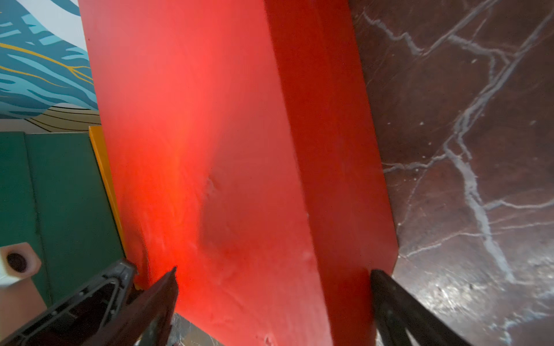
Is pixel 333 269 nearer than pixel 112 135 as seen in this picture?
Yes

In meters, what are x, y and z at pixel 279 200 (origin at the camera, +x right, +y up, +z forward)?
(0.003, -0.011, 0.077)

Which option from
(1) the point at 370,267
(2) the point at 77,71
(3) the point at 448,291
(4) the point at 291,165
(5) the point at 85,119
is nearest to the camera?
(4) the point at 291,165

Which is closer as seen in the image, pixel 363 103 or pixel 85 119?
pixel 363 103

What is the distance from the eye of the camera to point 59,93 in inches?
15.24

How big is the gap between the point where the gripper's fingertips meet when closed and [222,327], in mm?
50

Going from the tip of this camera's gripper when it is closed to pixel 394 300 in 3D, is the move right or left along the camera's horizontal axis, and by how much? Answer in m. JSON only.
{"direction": "right", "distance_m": 0.047}

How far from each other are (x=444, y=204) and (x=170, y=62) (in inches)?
7.60

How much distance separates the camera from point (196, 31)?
0.306 ft

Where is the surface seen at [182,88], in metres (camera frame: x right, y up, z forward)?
(-0.050, 0.042, 0.108)

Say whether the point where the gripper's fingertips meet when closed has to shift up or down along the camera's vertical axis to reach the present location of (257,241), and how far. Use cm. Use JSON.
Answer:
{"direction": "up", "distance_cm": 2.1}

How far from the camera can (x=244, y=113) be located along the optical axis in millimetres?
82

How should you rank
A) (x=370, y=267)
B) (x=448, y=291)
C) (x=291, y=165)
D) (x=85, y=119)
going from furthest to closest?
(x=85, y=119) → (x=448, y=291) → (x=370, y=267) → (x=291, y=165)

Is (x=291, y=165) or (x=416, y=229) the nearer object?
(x=291, y=165)

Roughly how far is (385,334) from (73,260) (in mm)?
357

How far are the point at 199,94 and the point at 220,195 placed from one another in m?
0.049

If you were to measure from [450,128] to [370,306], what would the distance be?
0.370ft

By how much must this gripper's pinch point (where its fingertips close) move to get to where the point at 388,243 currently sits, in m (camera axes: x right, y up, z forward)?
(0.079, 0.004, 0.038)

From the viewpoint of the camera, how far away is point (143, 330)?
7.2 centimetres

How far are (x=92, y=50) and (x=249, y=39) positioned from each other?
253 mm

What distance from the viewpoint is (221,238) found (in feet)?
0.346

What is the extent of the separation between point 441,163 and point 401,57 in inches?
2.85

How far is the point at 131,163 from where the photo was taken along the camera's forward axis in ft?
0.588

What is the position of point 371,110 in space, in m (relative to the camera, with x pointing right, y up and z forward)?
(0.077, 0.044, 0.153)

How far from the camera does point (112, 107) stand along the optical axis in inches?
7.71

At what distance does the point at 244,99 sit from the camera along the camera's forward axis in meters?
0.081

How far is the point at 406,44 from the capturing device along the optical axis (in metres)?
0.133
